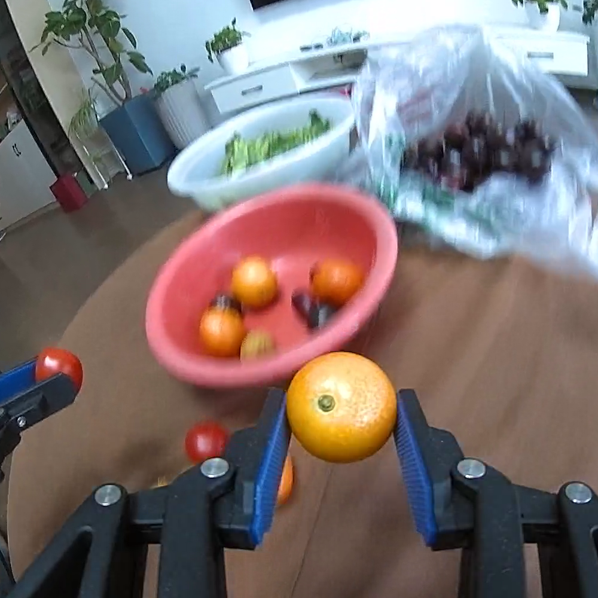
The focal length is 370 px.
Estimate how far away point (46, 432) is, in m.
0.275
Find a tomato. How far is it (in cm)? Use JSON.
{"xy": [52, 360], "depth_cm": 15.7}
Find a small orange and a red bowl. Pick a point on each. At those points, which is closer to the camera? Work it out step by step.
Small orange: at (341, 400), depth ≈ 10.3 cm
Red bowl: at (295, 227), depth ≈ 32.9 cm
Depths: 10.3 < 32.9
Closer: small orange
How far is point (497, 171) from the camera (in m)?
0.289
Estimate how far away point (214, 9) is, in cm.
152.5
